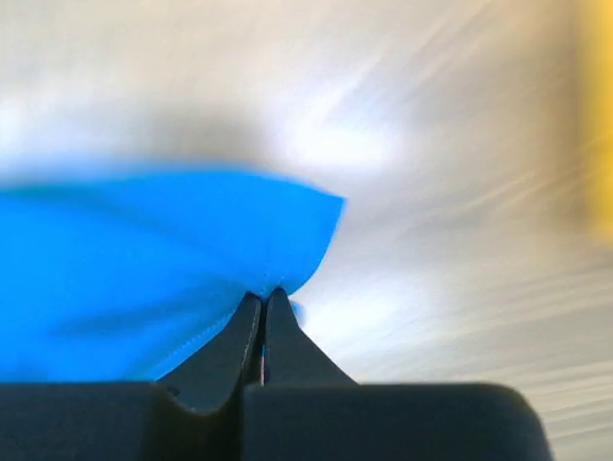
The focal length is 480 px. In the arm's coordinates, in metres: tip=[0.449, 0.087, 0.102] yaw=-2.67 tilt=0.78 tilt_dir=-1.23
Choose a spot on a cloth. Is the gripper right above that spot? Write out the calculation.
Cloth: pixel (99, 278)
Spot straight below the gripper: (252, 262)
Gap right in the picture: about -0.069 m
Gap up in the picture: about -0.004 m
Picture right, in the arm's axes = (cos(yaw), sin(yaw)) = (cos(-2.67), sin(-2.67)) = (-0.891, -0.454)
Picture up, in the arm's axes = (-sin(yaw), cos(yaw)) = (0.454, -0.891)
Move = gap right * picture right + gap up * picture up = -0.069 * (-0.891, -0.454) + (-0.004) * (0.454, -0.891) = (0.060, 0.035) m
New position = tip + move = (0.449, 0.087) + (0.060, 0.035) = (0.509, 0.122) m
Length of the move = sqrt(0.060^2 + 0.035^2) = 0.069 m
Lined up (within 0.02 m)? 0.069 >= 0.02, so no
